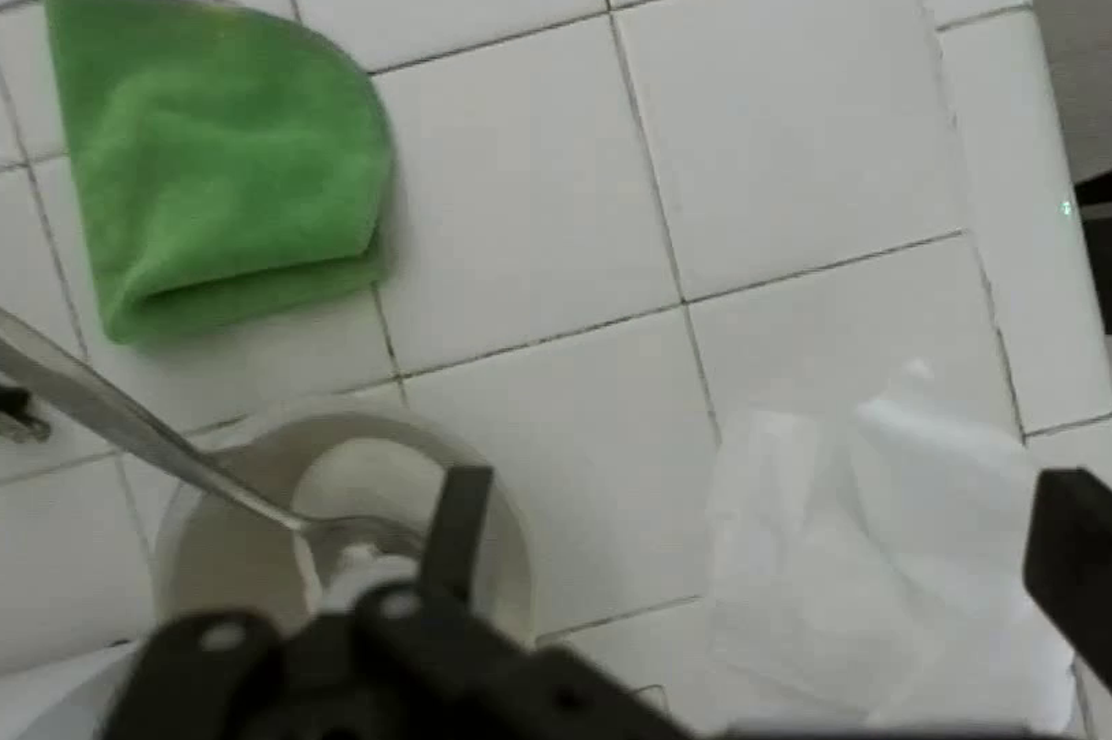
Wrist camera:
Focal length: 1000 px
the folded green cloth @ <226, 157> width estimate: 11 cm
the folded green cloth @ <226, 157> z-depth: 35 cm
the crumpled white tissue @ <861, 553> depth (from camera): 34 cm
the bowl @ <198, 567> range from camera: 34 cm
